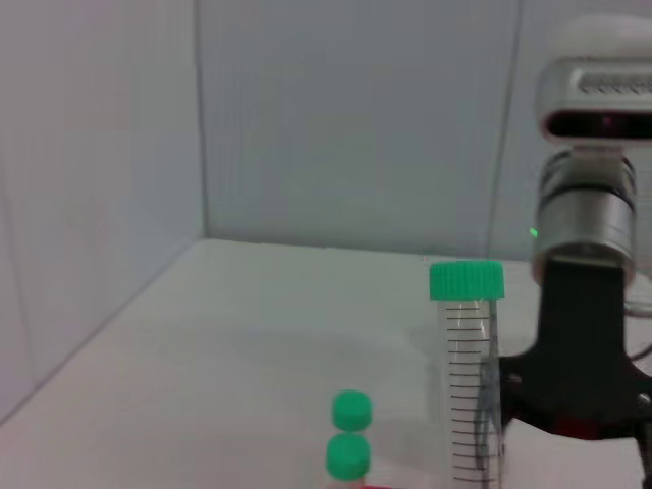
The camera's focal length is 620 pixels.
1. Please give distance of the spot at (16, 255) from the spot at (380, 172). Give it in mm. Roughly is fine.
472 mm
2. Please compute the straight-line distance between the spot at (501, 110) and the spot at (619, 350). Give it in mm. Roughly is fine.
485 mm
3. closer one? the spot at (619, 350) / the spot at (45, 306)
The spot at (619, 350)
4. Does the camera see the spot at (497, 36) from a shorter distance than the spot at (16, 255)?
Nope
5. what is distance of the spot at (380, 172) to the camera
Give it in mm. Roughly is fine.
821 mm
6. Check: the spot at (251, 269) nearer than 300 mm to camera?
Nope
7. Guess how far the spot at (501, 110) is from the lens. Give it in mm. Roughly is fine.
768 mm
